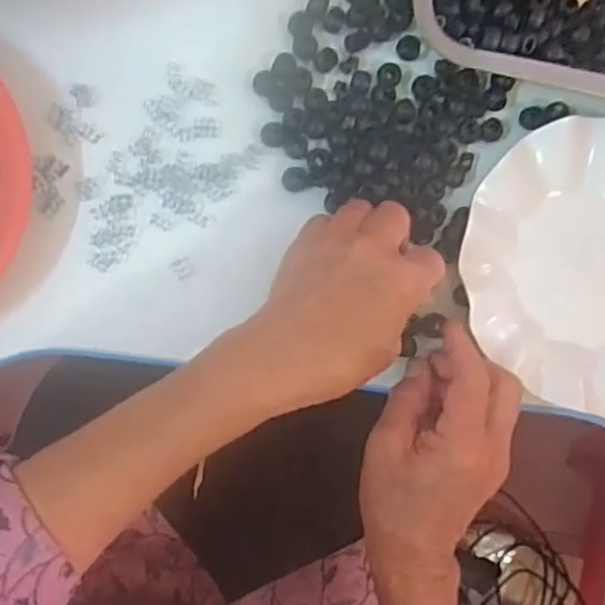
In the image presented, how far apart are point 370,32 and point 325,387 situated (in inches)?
9.31

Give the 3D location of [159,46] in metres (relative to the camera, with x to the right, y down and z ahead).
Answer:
(-0.090, -0.160, 0.400)

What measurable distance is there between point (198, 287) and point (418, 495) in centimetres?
17.8

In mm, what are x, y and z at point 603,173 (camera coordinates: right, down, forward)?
(195, -85, 423)

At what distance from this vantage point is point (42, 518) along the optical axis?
29.7cm

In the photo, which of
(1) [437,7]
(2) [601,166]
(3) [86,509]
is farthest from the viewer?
(2) [601,166]

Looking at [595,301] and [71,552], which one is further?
[595,301]

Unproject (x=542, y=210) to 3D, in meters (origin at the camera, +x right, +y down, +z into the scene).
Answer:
(0.155, -0.060, 0.420)

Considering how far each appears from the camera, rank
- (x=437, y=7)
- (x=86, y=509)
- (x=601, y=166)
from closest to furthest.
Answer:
(x=86, y=509) → (x=437, y=7) → (x=601, y=166)

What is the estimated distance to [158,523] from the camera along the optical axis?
0.474 m

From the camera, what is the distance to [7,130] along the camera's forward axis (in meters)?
0.367

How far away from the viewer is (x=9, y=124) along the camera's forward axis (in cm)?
36.6

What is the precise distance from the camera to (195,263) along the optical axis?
15.77 inches

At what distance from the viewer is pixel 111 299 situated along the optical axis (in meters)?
0.393

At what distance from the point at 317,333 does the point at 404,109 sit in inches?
7.04

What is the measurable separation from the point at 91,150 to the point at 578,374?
0.338 metres

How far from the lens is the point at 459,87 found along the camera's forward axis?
0.418 m

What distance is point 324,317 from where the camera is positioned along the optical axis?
0.310m

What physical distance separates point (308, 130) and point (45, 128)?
0.159 meters

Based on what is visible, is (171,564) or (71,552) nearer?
(71,552)

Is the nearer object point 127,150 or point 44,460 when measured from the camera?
point 44,460

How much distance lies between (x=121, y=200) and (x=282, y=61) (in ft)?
0.439

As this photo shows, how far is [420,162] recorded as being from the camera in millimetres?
397
